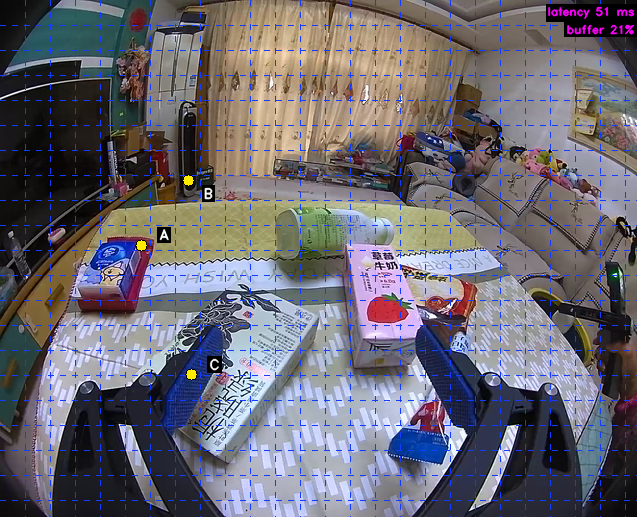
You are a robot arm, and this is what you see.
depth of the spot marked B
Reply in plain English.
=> Seen from the camera, the spot marked B lies at a depth of 2.1m.
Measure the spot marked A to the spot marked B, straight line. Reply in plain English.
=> The vector from the spot marked A to the spot marked B has a length of 2.2m.
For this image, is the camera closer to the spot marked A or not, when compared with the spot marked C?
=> No.
